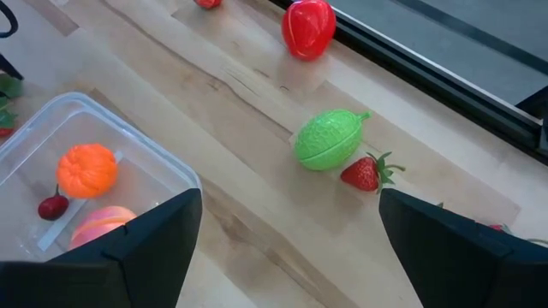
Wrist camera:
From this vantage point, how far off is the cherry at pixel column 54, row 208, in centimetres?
It's roughly 26.2 centimetres from the lens.
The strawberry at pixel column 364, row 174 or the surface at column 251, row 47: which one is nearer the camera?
The strawberry at pixel column 364, row 174, I think.
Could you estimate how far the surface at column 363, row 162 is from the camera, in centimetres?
Looks like 25.1 centimetres.
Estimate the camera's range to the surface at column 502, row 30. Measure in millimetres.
Its depth is about 1337 millimetres.
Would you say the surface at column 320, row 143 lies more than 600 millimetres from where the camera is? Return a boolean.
false
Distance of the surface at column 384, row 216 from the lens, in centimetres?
I'd estimate 10.6 centimetres.
